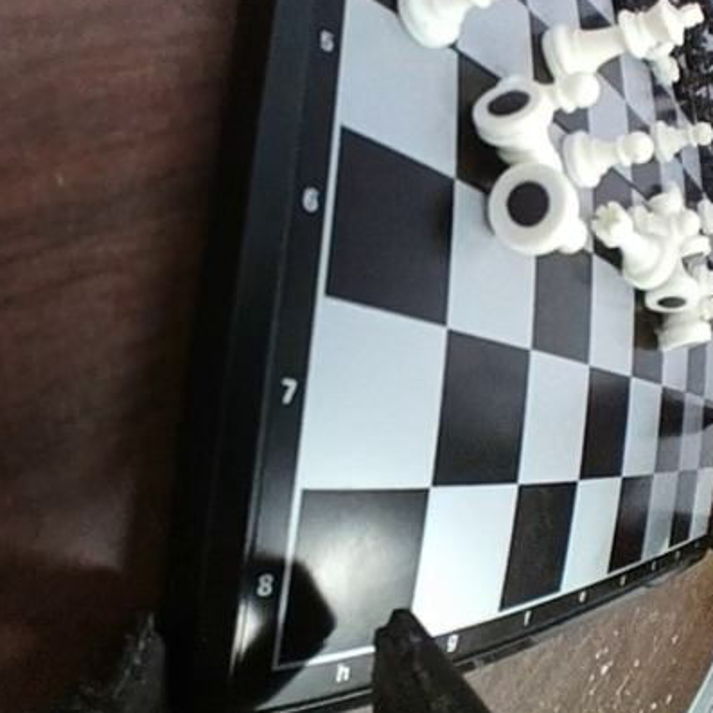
What's the planar correction from the current tool axis to the board seen at (270,415)? In m, please. Leave out the unit. Count right and up as positive.
-0.001, 0.033
